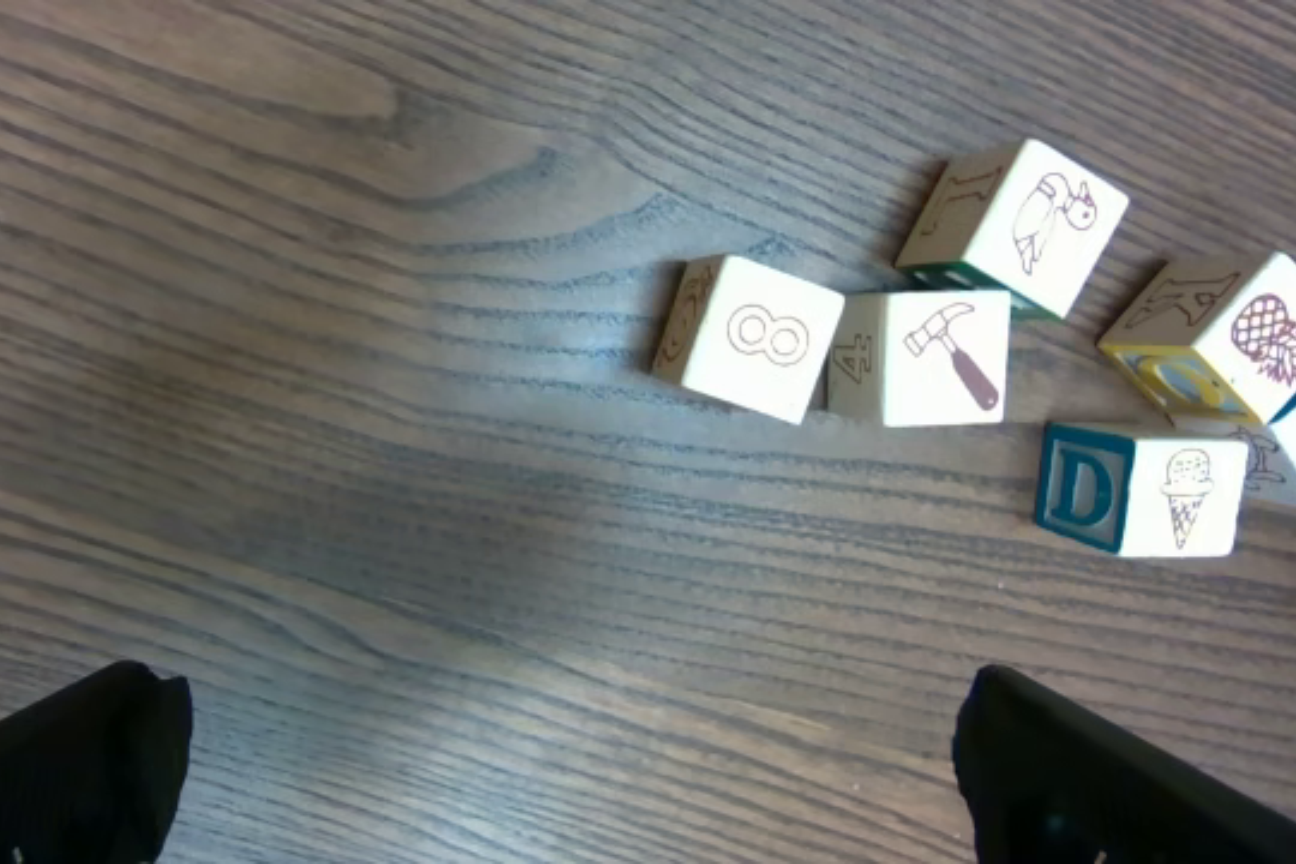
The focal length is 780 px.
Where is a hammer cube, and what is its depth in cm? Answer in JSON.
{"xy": [946, 356], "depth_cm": 17.4}
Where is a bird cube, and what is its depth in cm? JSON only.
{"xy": [1030, 222], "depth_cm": 17.2}
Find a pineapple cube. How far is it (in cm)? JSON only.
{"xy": [1222, 337], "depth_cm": 18.1}
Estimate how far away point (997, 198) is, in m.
0.170
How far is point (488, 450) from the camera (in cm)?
19.6
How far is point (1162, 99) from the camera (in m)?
0.202
